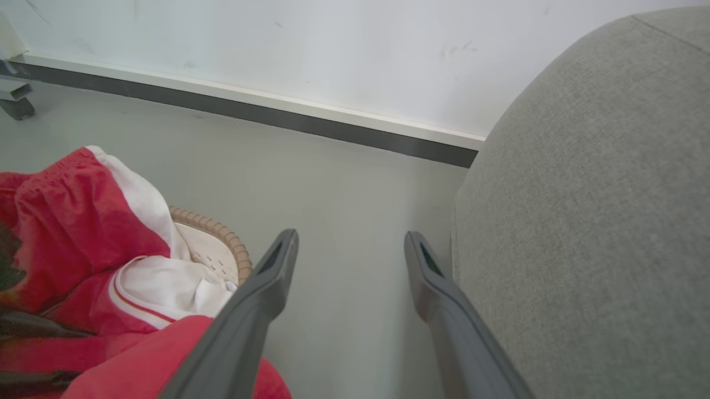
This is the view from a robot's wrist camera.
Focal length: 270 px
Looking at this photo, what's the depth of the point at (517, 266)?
About 6.5 inches.
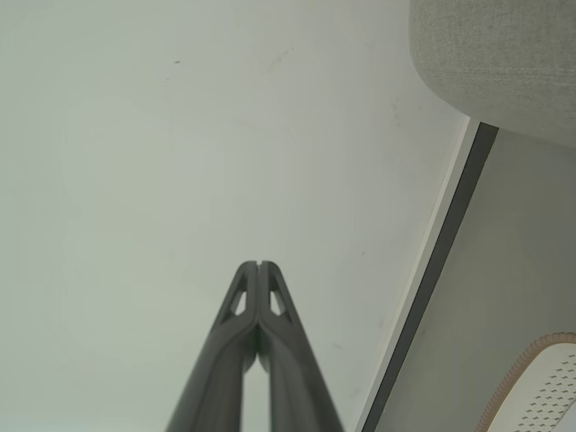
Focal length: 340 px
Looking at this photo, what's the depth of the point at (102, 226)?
About 25.1 inches.
